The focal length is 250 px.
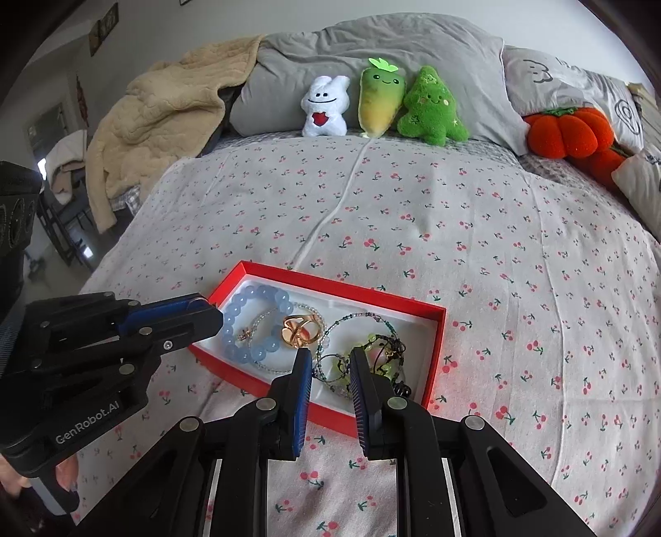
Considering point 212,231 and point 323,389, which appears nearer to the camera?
point 323,389

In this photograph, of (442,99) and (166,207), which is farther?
(166,207)

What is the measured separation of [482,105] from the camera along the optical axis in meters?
0.43

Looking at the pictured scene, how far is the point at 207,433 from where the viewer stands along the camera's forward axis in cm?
6.5

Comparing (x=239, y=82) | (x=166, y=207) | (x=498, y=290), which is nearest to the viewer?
(x=498, y=290)

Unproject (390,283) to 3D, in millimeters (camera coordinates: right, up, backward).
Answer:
(57, 7, -246)

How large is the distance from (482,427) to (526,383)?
0.511ft

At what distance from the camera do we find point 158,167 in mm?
632

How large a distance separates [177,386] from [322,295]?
16.1 centimetres

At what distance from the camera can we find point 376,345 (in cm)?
16.8

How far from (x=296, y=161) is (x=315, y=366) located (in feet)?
1.22

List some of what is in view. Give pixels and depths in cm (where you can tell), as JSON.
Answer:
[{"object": "thin beaded chain", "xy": [364, 317]}, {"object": "red box", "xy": [372, 292], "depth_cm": 18.2}, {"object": "beige blanket", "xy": [157, 123], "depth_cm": 62.1}, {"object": "orange pumpkin cushion", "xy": [568, 132]}, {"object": "gold ring", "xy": [299, 330]}, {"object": "green bead bracelet", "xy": [391, 365]}]

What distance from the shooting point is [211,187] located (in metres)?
0.45

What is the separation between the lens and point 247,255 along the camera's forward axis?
297mm

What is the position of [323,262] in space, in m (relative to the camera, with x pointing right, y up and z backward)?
(-0.010, 0.031, -0.277)

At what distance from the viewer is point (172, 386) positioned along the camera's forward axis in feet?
0.64

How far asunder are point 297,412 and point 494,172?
0.43 metres

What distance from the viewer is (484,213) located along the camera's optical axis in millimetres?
293
